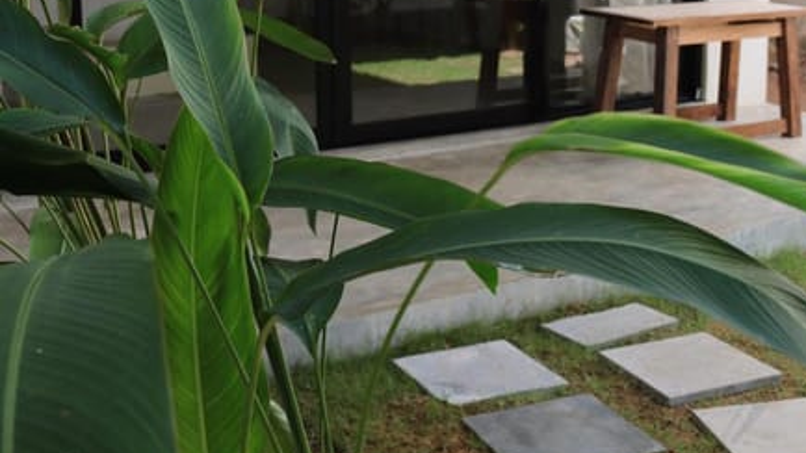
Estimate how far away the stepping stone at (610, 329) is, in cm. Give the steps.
Edge pixels: (543, 328), (677, 322)
Real span ~ 33.2 cm
Span in the image = sqrt((677 - 543)**2 + (328 - 322)**2) = 134 px
Focal length ~ 1250 px
Depth = focal length * real span / span in the image = 1250 * 33.2 / 134 = 309.7 cm
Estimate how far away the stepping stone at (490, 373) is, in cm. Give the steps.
Edge pixels: (394, 360), (565, 385)
Real span ~ 38.4 cm
Span in the image = sqrt((565 - 394)**2 + (385 - 360)**2) = 173 px
Depth = focal length * real span / span in the image = 1250 * 38.4 / 173 = 277.5 cm
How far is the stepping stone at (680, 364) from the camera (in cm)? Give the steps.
Edge pixels: (602, 353), (780, 378)
Real span ~ 39.9 cm
Span in the image = sqrt((780 - 602)**2 + (378 - 353)**2) = 180 px
Depth = focal length * real span / span in the image = 1250 * 39.9 / 180 = 277.1 cm
